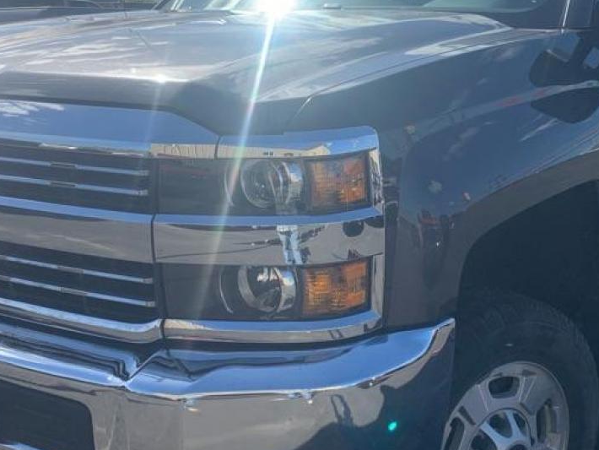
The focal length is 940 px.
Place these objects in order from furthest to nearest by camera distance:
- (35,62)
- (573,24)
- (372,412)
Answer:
1. (573,24)
2. (35,62)
3. (372,412)

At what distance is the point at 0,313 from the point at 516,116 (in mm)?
1356

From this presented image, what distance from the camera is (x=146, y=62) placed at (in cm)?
222

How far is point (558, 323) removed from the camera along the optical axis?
2555 millimetres

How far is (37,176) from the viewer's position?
82.8 inches

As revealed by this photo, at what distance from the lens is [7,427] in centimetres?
217

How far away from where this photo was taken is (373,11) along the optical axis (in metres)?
3.11

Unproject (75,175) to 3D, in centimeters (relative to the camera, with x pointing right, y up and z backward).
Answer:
(-48, 11, -204)

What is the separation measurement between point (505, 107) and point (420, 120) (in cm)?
37

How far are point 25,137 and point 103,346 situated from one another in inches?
19.4

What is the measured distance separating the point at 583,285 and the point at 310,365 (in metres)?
1.26

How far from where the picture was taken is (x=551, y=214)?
2693mm

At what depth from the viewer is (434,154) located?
206 centimetres

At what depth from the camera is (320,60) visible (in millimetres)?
2254

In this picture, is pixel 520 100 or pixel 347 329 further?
pixel 520 100

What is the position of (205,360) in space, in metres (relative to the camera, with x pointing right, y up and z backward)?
(-0.19, -0.28, -1.94)

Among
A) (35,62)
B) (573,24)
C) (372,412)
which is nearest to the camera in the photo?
(372,412)

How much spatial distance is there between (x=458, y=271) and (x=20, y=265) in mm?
1003

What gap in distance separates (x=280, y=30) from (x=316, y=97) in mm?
762

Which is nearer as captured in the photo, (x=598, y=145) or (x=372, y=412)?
(x=372, y=412)

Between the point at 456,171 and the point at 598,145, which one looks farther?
the point at 598,145

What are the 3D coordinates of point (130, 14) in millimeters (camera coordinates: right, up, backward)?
(-640, 798, -3571)

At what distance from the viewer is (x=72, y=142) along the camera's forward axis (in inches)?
79.7
